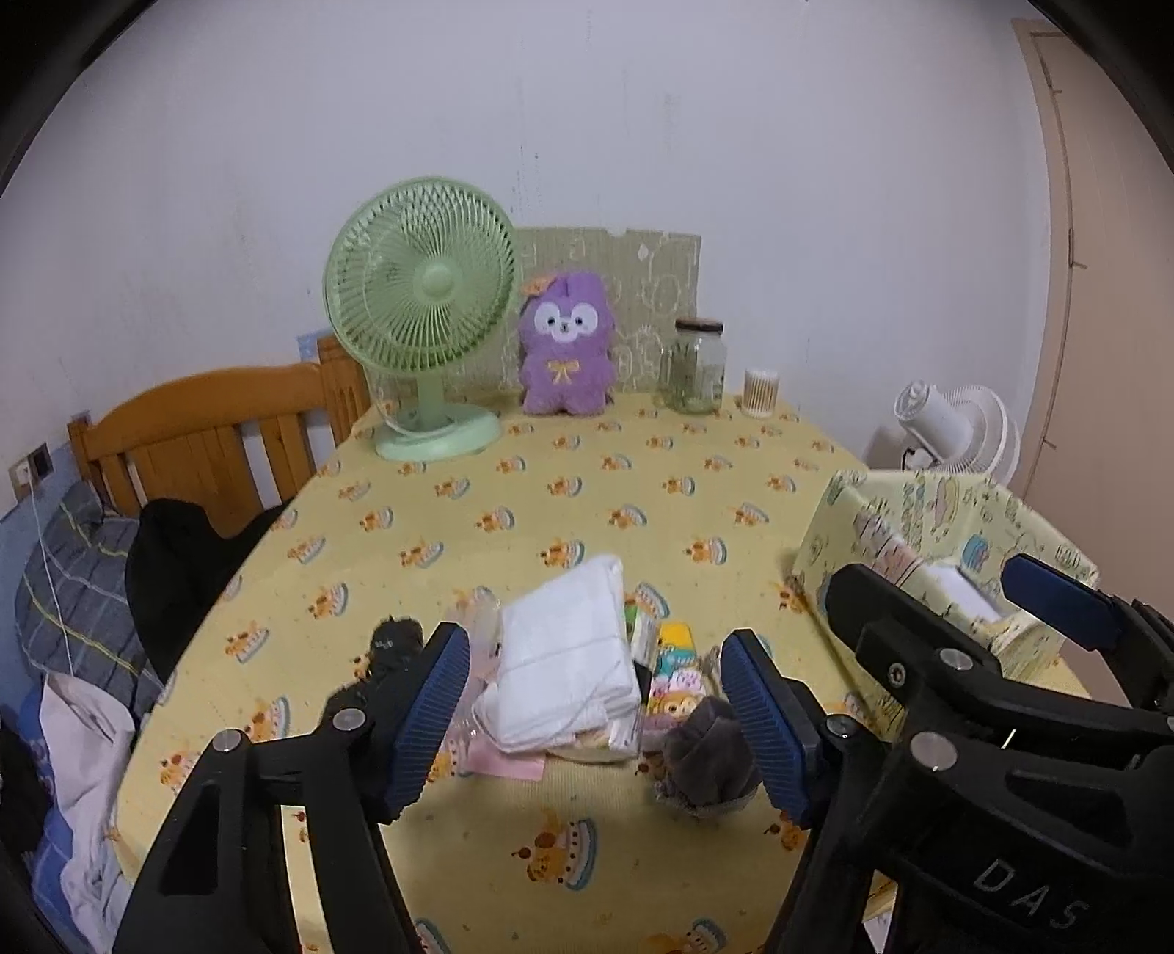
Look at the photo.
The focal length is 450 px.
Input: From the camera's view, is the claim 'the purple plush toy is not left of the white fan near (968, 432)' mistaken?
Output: yes
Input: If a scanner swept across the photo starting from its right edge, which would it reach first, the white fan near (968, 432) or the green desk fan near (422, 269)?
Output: the white fan
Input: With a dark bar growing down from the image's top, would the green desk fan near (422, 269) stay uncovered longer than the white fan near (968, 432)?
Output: no
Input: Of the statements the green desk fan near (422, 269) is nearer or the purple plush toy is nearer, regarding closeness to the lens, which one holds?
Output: the green desk fan is nearer
